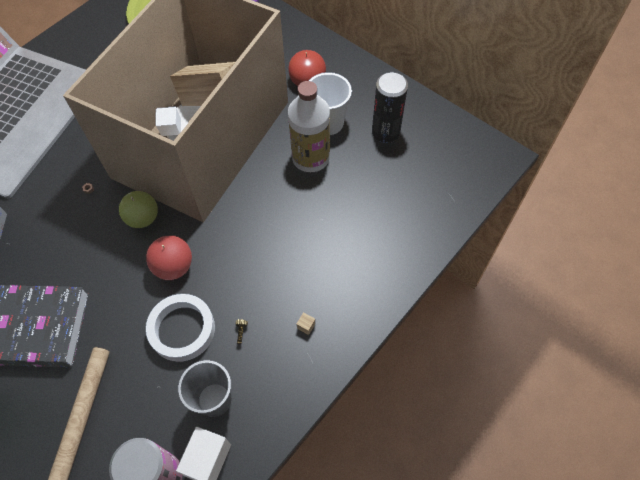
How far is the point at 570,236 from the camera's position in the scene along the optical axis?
66.97 inches

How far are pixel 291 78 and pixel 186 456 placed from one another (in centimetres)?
70.1

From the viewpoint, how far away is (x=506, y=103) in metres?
1.064

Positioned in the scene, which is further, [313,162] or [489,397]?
[489,397]

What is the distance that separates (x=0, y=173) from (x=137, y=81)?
0.306 metres

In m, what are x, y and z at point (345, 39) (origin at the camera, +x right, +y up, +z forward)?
(0.052, 0.412, 1.241)

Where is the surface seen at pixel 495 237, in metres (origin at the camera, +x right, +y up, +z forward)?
(0.402, 0.006, 1.384)

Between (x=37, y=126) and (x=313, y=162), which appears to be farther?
(x=37, y=126)

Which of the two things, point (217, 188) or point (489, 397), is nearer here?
point (217, 188)

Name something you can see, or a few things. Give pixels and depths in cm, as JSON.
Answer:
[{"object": "bottle", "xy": [309, 129], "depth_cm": 98.0}, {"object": "can", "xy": [389, 107], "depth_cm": 102.4}]

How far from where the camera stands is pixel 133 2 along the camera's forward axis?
1.276m

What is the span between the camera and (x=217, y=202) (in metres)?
1.061

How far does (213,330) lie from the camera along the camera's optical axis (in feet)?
3.091

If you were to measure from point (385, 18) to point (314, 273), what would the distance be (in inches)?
19.67

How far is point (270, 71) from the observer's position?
1.033 metres

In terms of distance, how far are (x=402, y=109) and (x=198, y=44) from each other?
1.351ft

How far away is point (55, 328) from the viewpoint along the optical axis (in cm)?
92.7

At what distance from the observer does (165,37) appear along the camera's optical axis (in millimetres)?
1053
